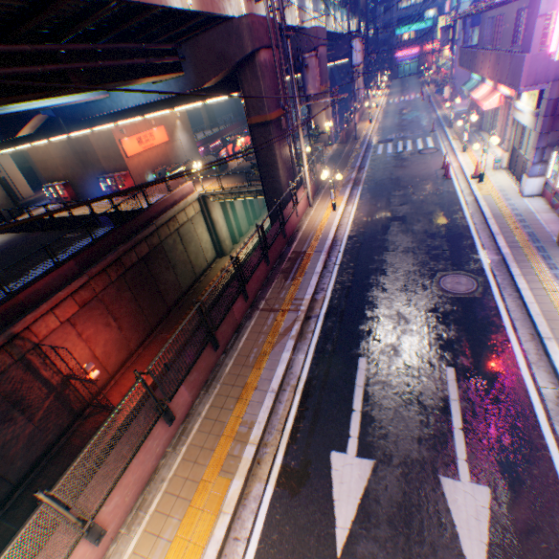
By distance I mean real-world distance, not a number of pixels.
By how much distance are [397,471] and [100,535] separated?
18.7 ft

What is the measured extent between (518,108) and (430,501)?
16.9m

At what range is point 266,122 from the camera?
54.9 feet

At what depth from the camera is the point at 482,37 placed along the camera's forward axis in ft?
75.8

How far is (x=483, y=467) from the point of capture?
595 centimetres

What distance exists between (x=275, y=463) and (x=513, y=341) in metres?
6.80

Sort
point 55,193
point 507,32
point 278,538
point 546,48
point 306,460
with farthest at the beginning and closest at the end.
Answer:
point 55,193
point 507,32
point 546,48
point 306,460
point 278,538

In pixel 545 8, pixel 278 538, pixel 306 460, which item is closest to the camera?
pixel 278 538

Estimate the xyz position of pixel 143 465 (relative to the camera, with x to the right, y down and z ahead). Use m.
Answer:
(-2.94, 4.00, 6.52)

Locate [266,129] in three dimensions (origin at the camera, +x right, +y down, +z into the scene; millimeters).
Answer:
(-741, -8380, 17090)

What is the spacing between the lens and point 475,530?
17.2 feet

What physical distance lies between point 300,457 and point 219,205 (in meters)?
23.5

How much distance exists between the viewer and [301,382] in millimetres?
8340

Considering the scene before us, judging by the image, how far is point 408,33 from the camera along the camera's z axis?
7176 cm

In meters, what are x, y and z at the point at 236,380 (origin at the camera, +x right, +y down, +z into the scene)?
(-1.20, 2.82, 8.54)

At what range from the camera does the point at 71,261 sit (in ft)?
51.4

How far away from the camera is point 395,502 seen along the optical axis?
18.9 feet

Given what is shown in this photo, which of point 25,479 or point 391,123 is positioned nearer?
point 25,479

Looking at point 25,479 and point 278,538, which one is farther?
point 25,479

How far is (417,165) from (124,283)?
20633 millimetres

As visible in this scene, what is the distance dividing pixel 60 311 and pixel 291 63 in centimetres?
1620

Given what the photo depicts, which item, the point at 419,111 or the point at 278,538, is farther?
the point at 419,111

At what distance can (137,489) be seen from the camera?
6.38 metres
